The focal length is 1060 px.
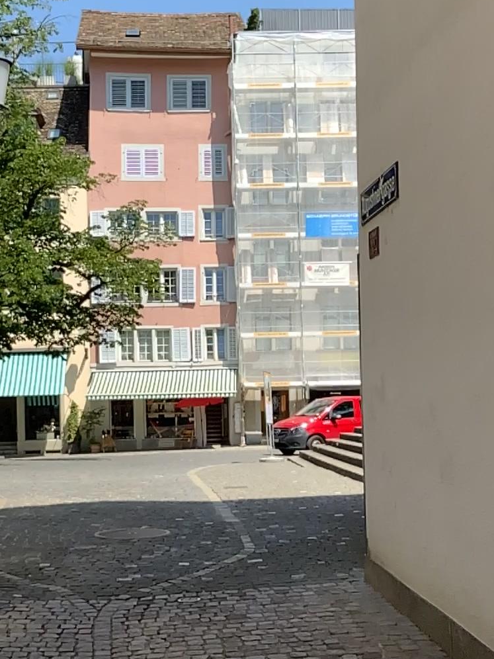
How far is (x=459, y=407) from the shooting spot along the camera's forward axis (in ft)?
16.4

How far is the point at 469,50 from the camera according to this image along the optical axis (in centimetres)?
476

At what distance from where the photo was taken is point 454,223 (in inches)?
198

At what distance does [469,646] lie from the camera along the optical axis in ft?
16.1

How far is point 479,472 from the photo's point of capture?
15.4 feet
